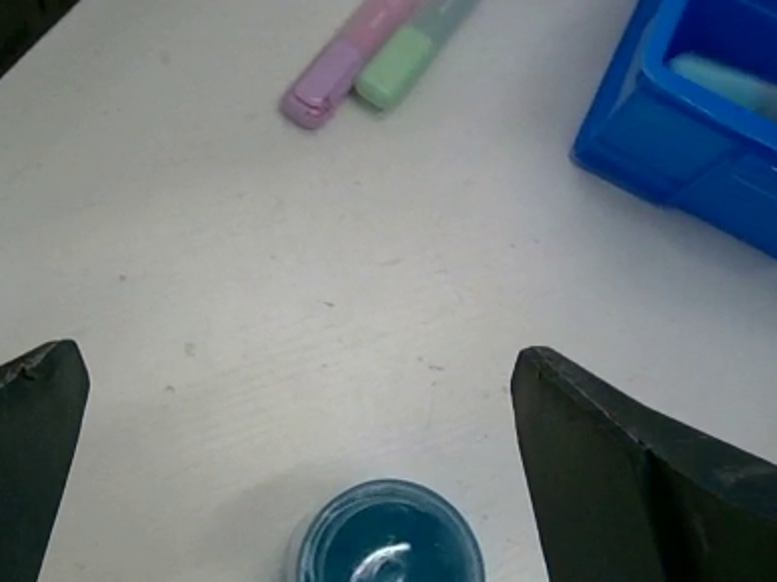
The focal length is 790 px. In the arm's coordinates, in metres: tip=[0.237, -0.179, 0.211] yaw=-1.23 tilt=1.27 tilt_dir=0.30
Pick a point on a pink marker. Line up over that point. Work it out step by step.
Pink marker: pixel (349, 43)
Spot straight below the gripper: (241, 486)
Error right in the picture ≈ 0.043 m
Error up in the picture ≈ 0.213 m
Picture right, in the arm's axes = (cos(yaw), sin(yaw)) = (cos(-1.23), sin(-1.23)) = (0.334, -0.942)
Picture up, in the arm's axes = (-sin(yaw), cos(yaw)) = (0.942, 0.334)
Move = error right × picture right + error up × picture up = 0.043 × (0.334, -0.942) + 0.213 × (0.942, 0.334) = (0.215, 0.031) m
Goal = tip + move = (0.237, -0.179) + (0.215, 0.031) = (0.452, -0.148) m
Distance to move = √(0.215² + 0.031²) = 0.217 m
Lined up to begin with (within 0.02 m)? 0.217 ≥ 0.02, so no
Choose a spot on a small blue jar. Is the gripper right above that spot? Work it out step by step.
Small blue jar: pixel (385, 581)
Spot straight below the gripper: (241, 486)
Error right in the picture ≈ 0.045 m
Error up in the picture ≈ -0.038 m
Picture right, in the arm's axes = (cos(yaw), sin(yaw)) = (cos(-1.23), sin(-1.23)) = (0.334, -0.942)
Picture up, in the arm's axes = (-sin(yaw), cos(yaw)) = (0.942, 0.334)
Move = error right × picture right + error up × picture up = 0.045 × (0.334, -0.942) + (-0.038) × (0.942, 0.334) = (-0.021, -0.055) m
Goal = tip + move = (0.237, -0.179) + (-0.021, -0.055) = (0.216, -0.234) m
Distance to move = √((-0.021)² + (-0.055)²) = 0.059 m
Lined up (within 0.02 m)? 0.059 ≥ 0.02, so no
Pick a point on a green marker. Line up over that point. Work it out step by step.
Green marker: pixel (423, 31)
Spot straight below the gripper: (241, 486)
Error right in the picture ≈ 0.081 m
Error up in the picture ≈ 0.225 m
Picture right, in the arm's axes = (cos(yaw), sin(yaw)) = (cos(-1.23), sin(-1.23)) = (0.334, -0.942)
Picture up, in the arm's axes = (-sin(yaw), cos(yaw)) = (0.942, 0.334)
Move = error right × picture right + error up × picture up = 0.081 × (0.334, -0.942) + 0.225 × (0.942, 0.334) = (0.239, -0.001) m
Goal = tip + move = (0.237, -0.179) + (0.239, -0.001) = (0.476, -0.180) m
Distance to move = √(0.239² + (-0.001)²) = 0.239 m
Lined up to begin with (within 0.02 m)? 0.239 ≥ 0.02, so no
